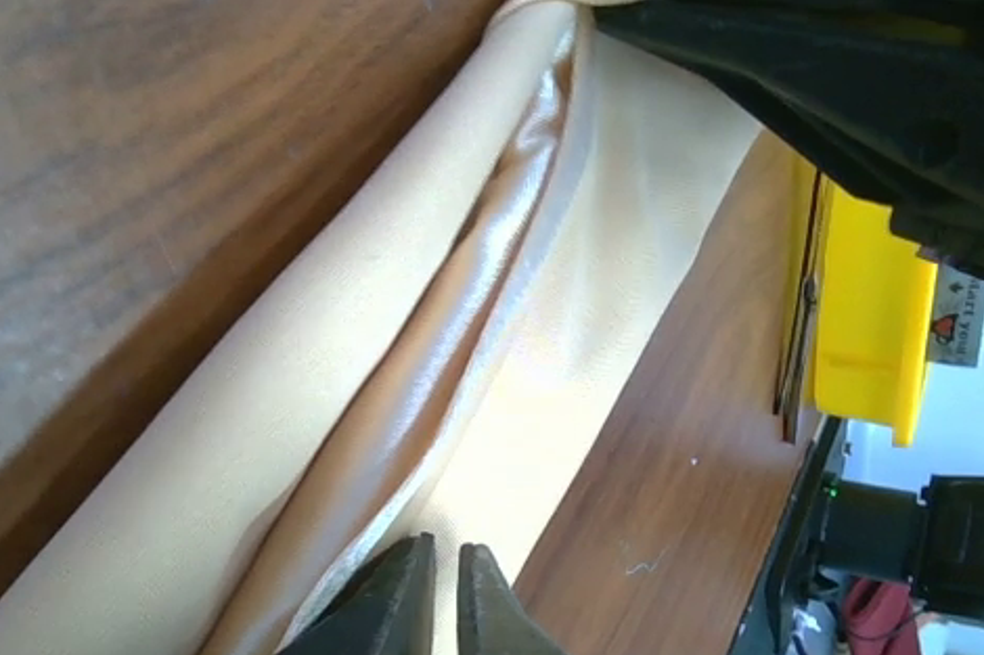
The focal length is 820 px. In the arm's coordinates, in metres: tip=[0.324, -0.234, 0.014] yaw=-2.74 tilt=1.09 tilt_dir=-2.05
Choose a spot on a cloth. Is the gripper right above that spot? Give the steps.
Cloth: pixel (423, 377)
Going straight down, the gripper lands at: (440, 555)
Offset right in the picture ≈ -0.009 m
Offset up in the picture ≈ 0.035 m
Picture right, in the arm's axes = (cos(yaw), sin(yaw)) = (cos(-2.74), sin(-2.74)) = (-0.920, -0.391)
Picture up, in the arm's axes = (-sin(yaw), cos(yaw)) = (0.391, -0.920)
Move = offset right * picture right + offset up * picture up = -0.009 * (-0.920, -0.391) + 0.035 * (0.391, -0.920) = (0.022, -0.029) m
Goal = tip + move = (0.324, -0.234) + (0.022, -0.029) = (0.346, -0.263) m
Length of the move = sqrt(0.022^2 + (-0.029)^2) = 0.036 m
Lined up (within 0.02 m)? 0.036 >= 0.02, so no
